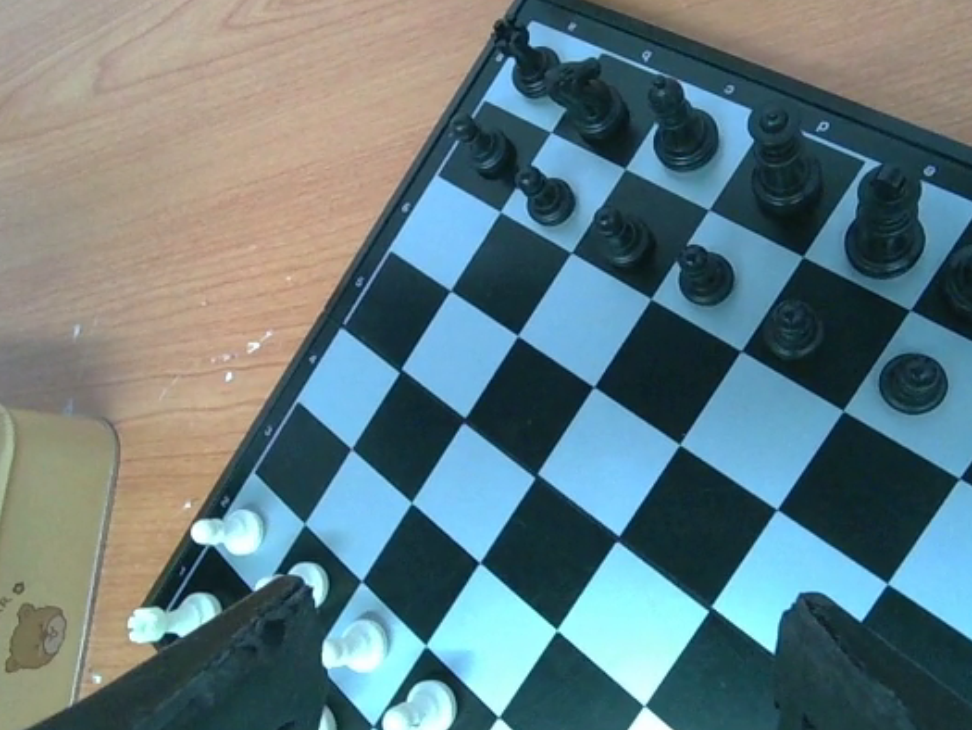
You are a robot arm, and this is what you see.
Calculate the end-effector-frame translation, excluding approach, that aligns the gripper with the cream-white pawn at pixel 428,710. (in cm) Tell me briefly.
Just 3.6cm left and 11.2cm down.
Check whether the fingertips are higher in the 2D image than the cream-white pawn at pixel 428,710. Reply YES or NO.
YES.
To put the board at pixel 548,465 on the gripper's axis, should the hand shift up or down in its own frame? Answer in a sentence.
Move down.
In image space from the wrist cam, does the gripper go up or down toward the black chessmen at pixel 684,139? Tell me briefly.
Up in the wrist-cam view.
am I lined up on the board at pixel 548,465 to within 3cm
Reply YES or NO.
NO
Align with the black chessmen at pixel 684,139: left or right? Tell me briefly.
right
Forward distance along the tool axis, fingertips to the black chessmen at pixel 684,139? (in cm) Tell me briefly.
Close to 14.9cm.
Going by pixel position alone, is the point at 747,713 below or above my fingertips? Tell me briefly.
In the 2D image, the point at 747,713 is below the fingertips.
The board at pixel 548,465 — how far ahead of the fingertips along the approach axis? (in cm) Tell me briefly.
Something like 11.2cm.
